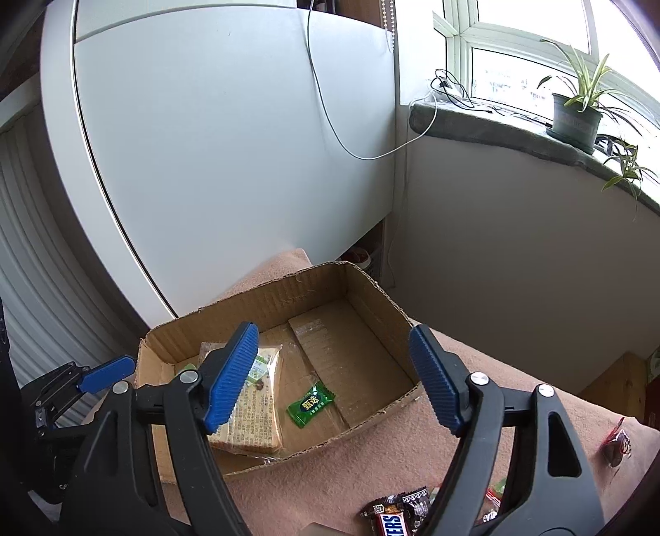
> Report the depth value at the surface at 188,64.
About 18.6 cm from the camera.
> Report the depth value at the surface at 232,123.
About 27.1 cm from the camera.
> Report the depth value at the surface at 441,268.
About 72.3 cm from the camera.
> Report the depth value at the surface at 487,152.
About 46.2 cm from the camera.
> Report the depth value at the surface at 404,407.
About 21.0 cm from the camera.
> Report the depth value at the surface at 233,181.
About 31.1 cm from the camera.
